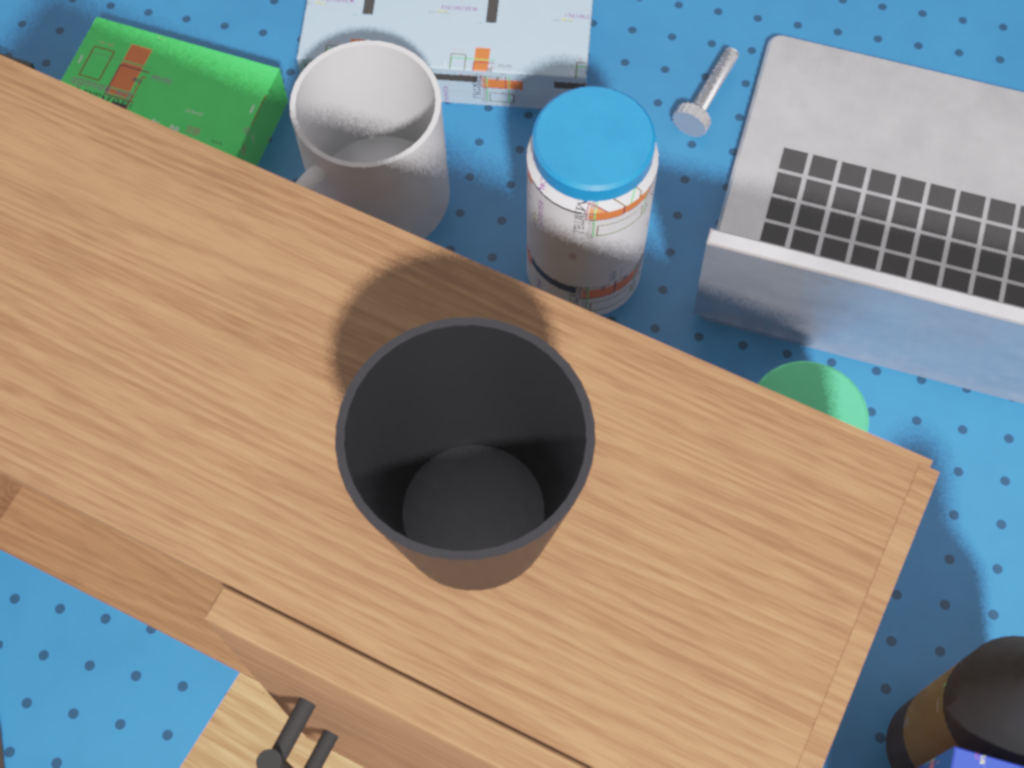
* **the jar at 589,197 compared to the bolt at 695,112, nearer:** the jar
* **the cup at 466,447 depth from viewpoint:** 54.6 centimeters
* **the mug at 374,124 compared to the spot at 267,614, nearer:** the spot at 267,614
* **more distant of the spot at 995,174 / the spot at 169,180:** the spot at 995,174
